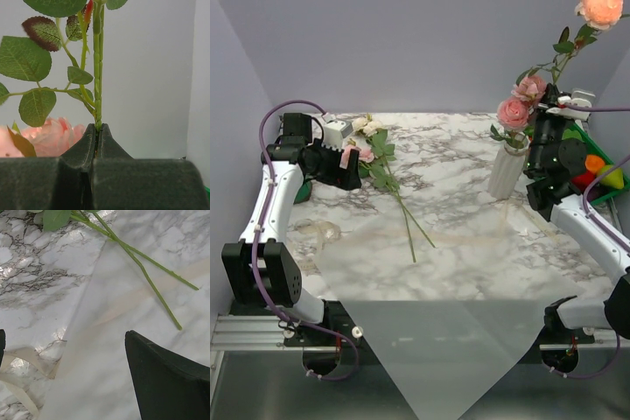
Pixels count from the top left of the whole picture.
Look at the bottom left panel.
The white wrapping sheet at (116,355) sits 9 inches from the gripper's fingertips.
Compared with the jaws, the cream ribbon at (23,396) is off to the left.
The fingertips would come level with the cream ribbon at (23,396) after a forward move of 1 inch.
